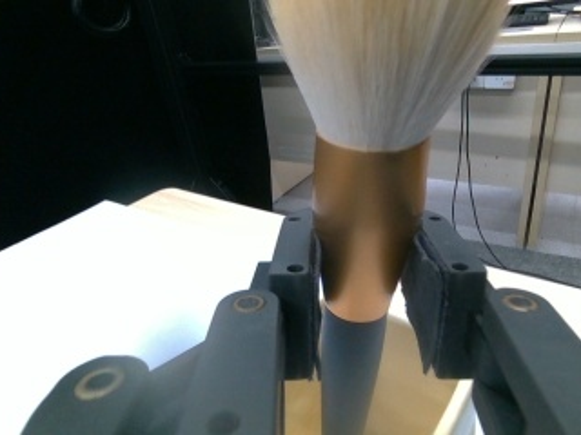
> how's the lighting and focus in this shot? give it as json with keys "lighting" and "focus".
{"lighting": "bright indoor light, with the white surface on the left washed out", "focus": "a bit soft overall"}
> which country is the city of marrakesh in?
morocco
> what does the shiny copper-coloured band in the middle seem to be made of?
it looks like metal, or plastic with a metallic finish.
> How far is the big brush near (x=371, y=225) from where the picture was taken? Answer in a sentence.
Seen from the camera, the big brush near (x=371, y=225) lies at a depth of 8.6 cm.
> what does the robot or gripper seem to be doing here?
it seems to be holding a makeup-style brush upright between its jaws, maybe to pick it up or put it down.
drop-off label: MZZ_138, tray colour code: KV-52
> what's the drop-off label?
the drop-off label is MZZ_138.
